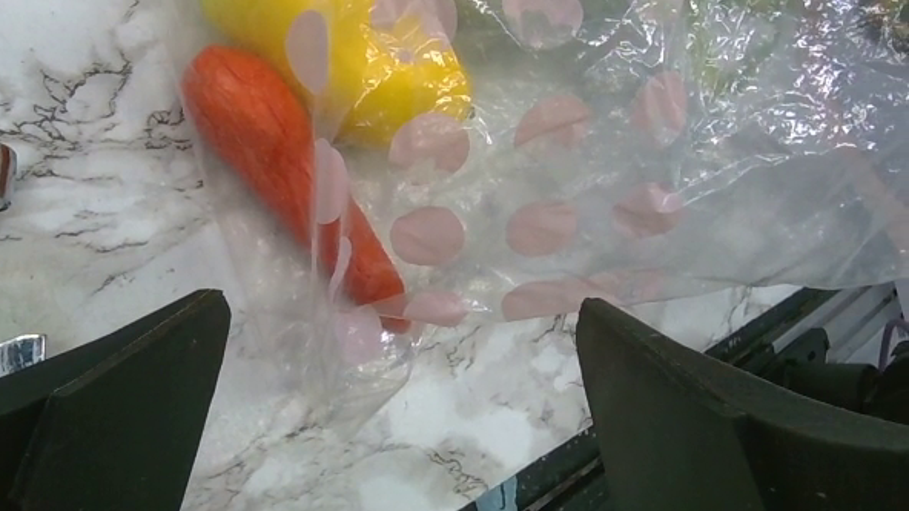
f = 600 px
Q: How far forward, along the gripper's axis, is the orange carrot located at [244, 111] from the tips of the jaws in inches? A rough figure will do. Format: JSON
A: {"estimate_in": 4}
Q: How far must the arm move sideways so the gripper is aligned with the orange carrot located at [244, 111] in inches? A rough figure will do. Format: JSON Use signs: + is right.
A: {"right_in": -2}
